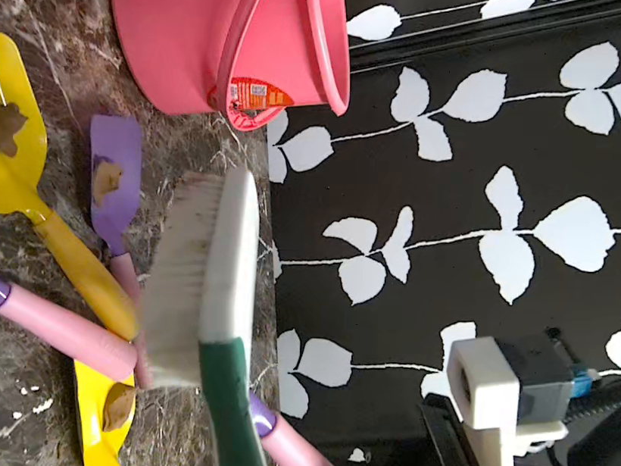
[INFO] distance camera to the surface at (18, 202) (m): 0.286
[INFO] sensor-to-surface at (310, 299) distance (m): 0.918
[INFO] 3D distance between the surface at (475, 438) and the surface at (603, 54) (m): 0.784
[INFO] depth of the surface at (477, 384) (m): 0.246
[INFO] the surface at (477, 384) to the surface at (310, 299) straight line (m): 0.679
